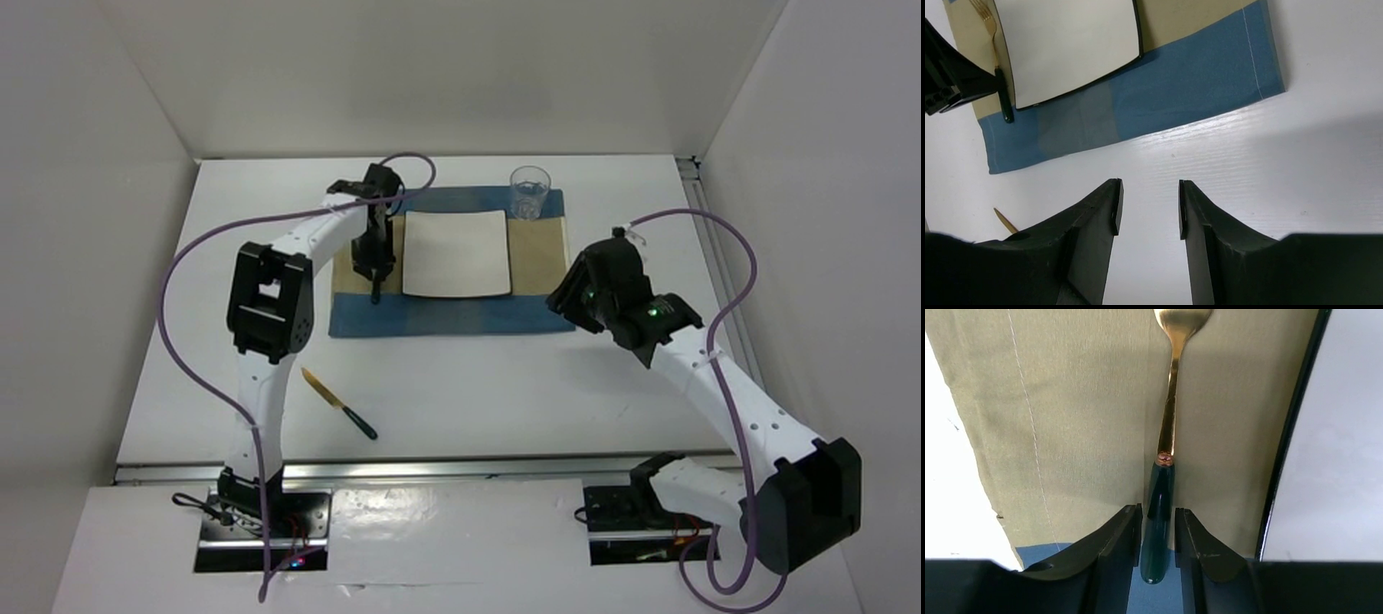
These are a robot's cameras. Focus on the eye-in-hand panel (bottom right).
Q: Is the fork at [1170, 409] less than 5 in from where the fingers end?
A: Yes
